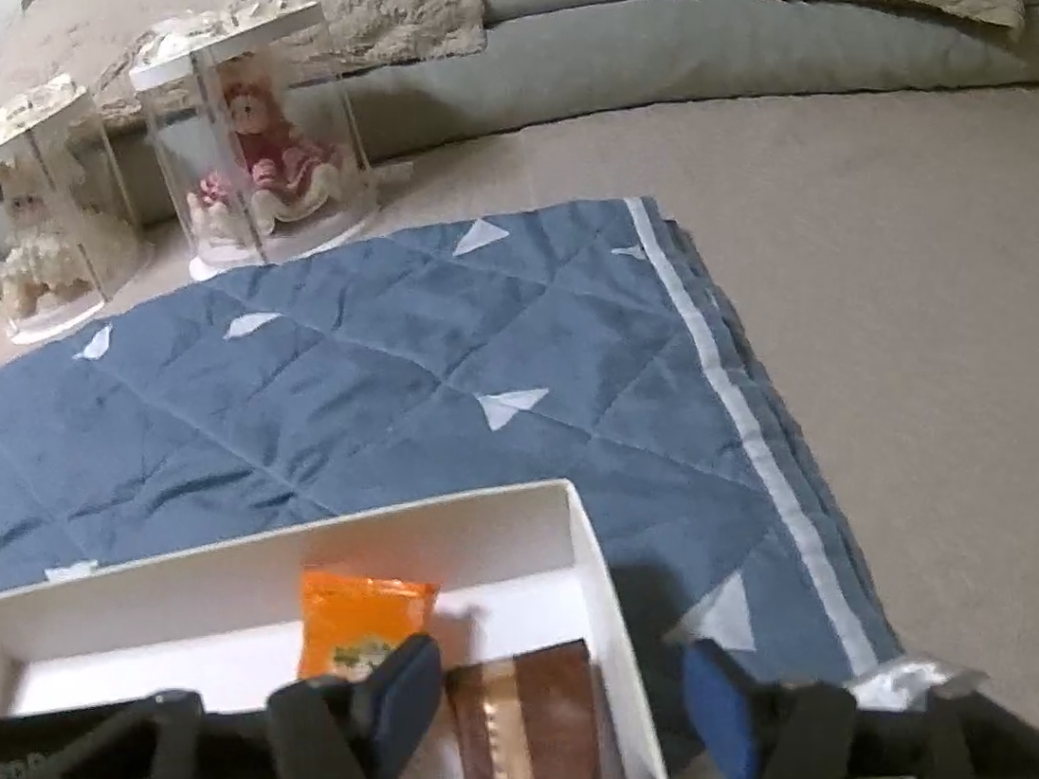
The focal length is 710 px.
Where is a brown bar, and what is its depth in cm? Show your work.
Pixel: (534, 743)
Edge pixels: (461, 760), (605, 739)
Apparent size = sqrt((605 - 461)**2 + (760 - 739)**2) = 146 px
Actual size ~ 5.0 cm
Depth = focal length * actual size / apparent size = 710 * 5.0 / 146 = 24.3 cm
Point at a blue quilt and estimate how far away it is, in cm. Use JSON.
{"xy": [339, 407], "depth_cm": 38.5}
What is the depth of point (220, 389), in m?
0.408
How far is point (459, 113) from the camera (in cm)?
69.7
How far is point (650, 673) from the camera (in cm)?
26.0
